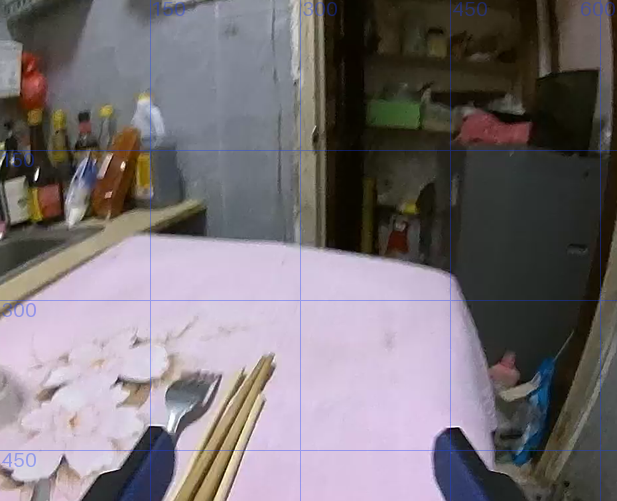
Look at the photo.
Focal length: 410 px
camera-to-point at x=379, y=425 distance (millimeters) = 221
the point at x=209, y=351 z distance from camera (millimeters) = 304
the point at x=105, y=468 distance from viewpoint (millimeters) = 187
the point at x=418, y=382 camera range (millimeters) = 260
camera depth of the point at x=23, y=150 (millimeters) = 794
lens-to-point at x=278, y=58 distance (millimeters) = 760
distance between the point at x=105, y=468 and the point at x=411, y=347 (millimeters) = 234
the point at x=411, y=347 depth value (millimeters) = 304
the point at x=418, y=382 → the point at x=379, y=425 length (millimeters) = 53
